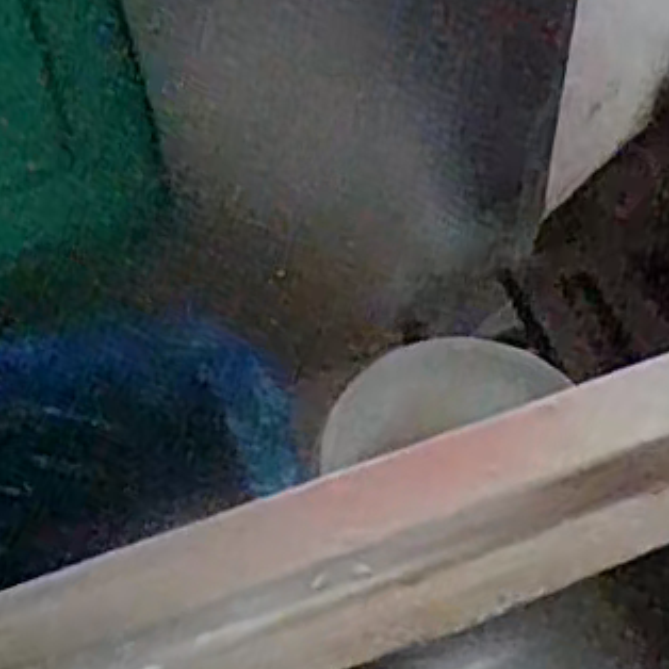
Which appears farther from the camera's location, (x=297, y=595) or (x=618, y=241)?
(x=618, y=241)

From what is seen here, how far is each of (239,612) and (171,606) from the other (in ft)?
0.095

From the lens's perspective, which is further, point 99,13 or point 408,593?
point 99,13

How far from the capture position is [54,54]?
0.867 m

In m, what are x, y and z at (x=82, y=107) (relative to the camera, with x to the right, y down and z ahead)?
(-0.186, -0.167, 0.891)

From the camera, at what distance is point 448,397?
1.183 metres

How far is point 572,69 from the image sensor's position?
4.278ft

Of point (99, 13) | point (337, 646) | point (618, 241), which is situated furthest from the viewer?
point (618, 241)

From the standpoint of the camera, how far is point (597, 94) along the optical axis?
1.332 meters

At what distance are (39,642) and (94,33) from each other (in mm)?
504

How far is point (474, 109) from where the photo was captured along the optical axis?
137.3cm

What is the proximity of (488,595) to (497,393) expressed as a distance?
2.344 feet

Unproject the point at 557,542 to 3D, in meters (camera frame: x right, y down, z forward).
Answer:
(0.092, 0.086, 0.500)

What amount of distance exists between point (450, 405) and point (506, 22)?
0.405 meters

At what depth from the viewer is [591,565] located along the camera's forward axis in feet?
1.624

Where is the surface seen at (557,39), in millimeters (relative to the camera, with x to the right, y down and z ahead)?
(231, -306, 1264)

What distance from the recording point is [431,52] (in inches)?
51.66

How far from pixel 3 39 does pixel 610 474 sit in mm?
558

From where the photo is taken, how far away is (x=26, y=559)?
958 millimetres

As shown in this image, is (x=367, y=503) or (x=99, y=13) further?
(x=99, y=13)

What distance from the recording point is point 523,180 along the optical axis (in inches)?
56.92

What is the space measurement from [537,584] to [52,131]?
1.824 feet

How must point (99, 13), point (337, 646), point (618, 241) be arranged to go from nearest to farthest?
1. point (337, 646)
2. point (99, 13)
3. point (618, 241)
